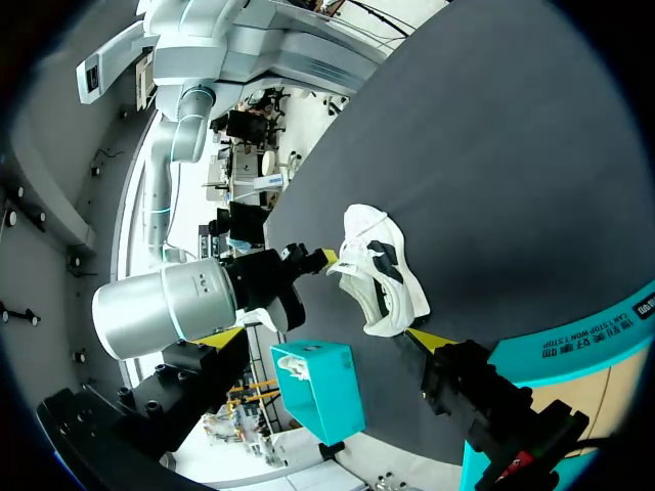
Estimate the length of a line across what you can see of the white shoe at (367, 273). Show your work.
Actual size ~ 13.6 cm
Edges: (344, 289), (403, 251)
Size in pixels = sqrt((403 - 344)**2 + (289 - 251)**2) = 70 px
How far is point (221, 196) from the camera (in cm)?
334.1
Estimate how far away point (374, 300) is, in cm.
40.8
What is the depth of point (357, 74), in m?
0.64
